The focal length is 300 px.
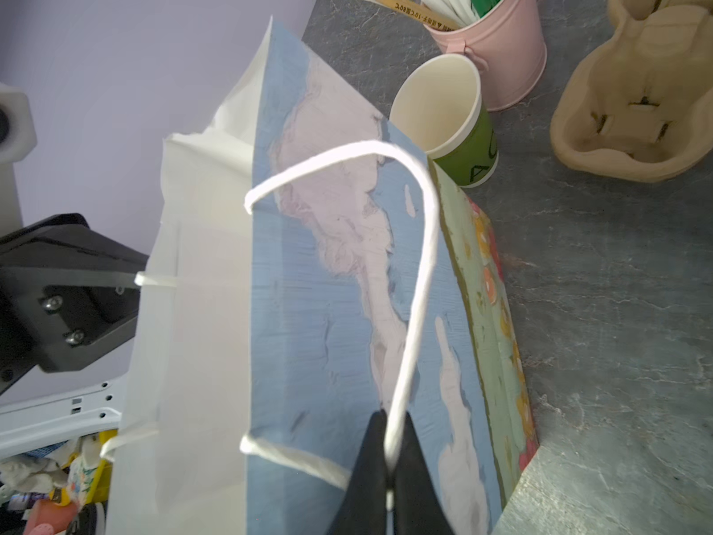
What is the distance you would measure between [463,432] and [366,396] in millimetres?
70

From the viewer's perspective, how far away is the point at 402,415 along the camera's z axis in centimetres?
8.4

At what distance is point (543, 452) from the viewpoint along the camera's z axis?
0.827 ft

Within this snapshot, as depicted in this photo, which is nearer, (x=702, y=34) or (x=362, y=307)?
(x=362, y=307)

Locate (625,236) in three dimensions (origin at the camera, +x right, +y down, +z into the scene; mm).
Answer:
(232, -25, 234)

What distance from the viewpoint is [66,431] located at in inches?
15.64

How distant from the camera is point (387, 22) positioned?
18.55 inches

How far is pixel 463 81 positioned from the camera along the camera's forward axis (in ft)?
0.843

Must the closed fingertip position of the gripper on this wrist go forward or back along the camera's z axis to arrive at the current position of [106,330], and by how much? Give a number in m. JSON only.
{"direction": "forward", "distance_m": 0.093}

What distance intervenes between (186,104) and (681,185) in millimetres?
767

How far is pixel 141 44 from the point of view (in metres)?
0.558

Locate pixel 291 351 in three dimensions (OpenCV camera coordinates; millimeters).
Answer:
(-18, 23, 89)

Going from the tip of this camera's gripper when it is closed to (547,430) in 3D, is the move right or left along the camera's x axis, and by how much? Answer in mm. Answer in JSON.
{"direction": "right", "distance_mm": 160}

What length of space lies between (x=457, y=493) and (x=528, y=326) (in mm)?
196

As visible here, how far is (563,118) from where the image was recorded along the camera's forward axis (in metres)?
0.235

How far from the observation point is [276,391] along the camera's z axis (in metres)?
0.084

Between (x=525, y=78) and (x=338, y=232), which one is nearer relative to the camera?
(x=338, y=232)

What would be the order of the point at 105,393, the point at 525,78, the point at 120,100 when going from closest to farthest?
1. the point at 525,78
2. the point at 105,393
3. the point at 120,100

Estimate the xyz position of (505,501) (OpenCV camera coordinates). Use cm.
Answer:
(8.5, 12.4, 16.6)

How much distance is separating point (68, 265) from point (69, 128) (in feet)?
1.794

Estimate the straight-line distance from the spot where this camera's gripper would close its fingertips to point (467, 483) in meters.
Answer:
0.073

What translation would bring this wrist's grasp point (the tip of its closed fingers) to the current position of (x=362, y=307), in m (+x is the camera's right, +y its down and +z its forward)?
(-0.006, -0.034, 0.016)

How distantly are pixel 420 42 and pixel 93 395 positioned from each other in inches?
24.09

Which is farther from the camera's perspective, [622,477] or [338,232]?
[622,477]

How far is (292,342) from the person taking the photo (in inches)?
3.55

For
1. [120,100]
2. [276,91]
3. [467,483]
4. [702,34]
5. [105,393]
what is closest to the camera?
[276,91]
